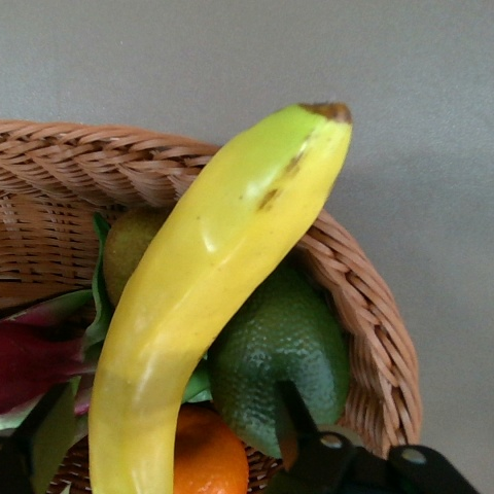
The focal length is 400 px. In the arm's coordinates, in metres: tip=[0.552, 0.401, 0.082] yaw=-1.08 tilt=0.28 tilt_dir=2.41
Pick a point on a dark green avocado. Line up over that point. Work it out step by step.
Dark green avocado: at (280, 350)
Where the gripper would land: (174, 393)
Gap right in the picture ~ 0.042 m
Gap up in the picture ~ 0.019 m
Picture right, in the arm's axes = (cos(yaw), sin(yaw)) = (cos(-1.08), sin(-1.08)) = (0.471, -0.882)
Picture up, in the arm's axes = (-sin(yaw), cos(yaw)) = (0.882, 0.471)
Move = gap right * picture right + gap up * picture up = 0.042 * (0.471, -0.882) + 0.019 * (0.882, 0.471) = (0.037, -0.028) m
Target = tip + move = (0.552, 0.401) + (0.037, -0.028) = (0.589, 0.373) m
Length of the move = sqrt(0.037**2 + (-0.028)**2) = 0.046 m
Lined up already (within 0.02 m)? 0.046 >= 0.02, so no
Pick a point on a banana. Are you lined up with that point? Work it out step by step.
Banana: at (208, 278)
Where the gripper would land: (174, 393)
Gap right in the picture ~ 0.019 m
Gap up in the picture ~ 0.058 m
Picture right, in the arm's axes = (cos(yaw), sin(yaw)) = (cos(-1.08), sin(-1.08)) = (0.471, -0.882)
Picture up, in the arm's axes = (-sin(yaw), cos(yaw)) = (0.882, 0.471)
Move = gap right * picture right + gap up * picture up = 0.019 * (0.471, -0.882) + 0.058 * (0.882, 0.471) = (0.060, 0.011) m
Target = tip + move = (0.552, 0.401) + (0.060, 0.011) = (0.612, 0.412) m
Length of the move = sqrt(0.060**2 + 0.011**2) = 0.061 m
Lined up (within 0.02 m)? 0.061 >= 0.02, so no
